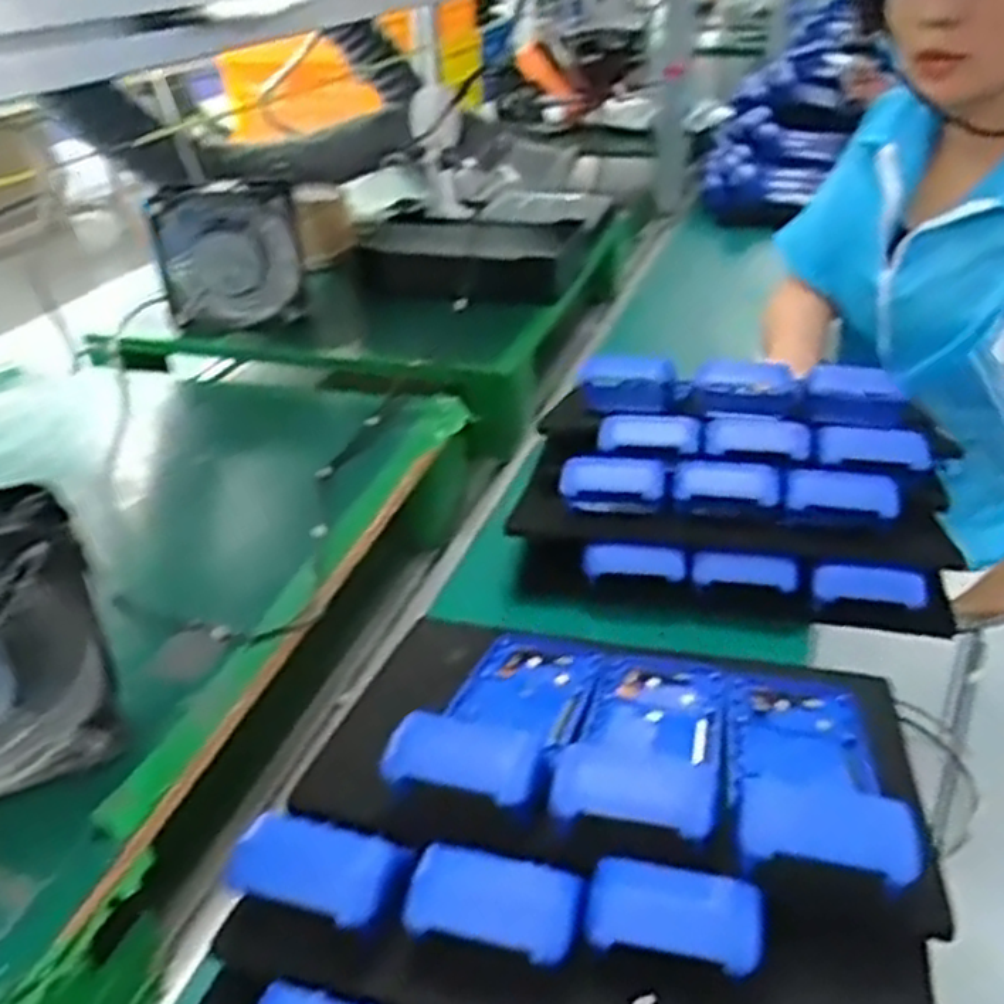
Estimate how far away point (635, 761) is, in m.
0.570
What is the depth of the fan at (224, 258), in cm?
105.8
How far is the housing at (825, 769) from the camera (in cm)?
55.1
